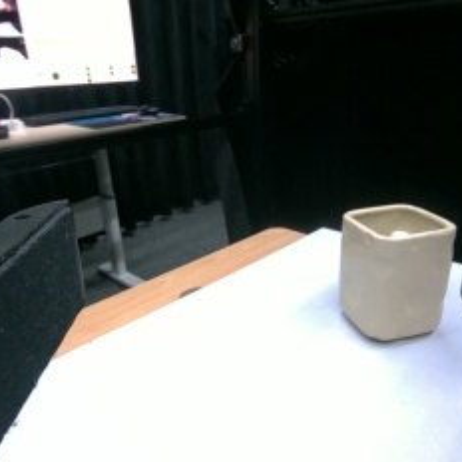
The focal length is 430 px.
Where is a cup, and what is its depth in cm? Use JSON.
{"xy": [397, 269], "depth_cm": 37.0}
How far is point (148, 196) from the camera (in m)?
2.68
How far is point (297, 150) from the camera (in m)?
1.61
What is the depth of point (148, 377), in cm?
37.9
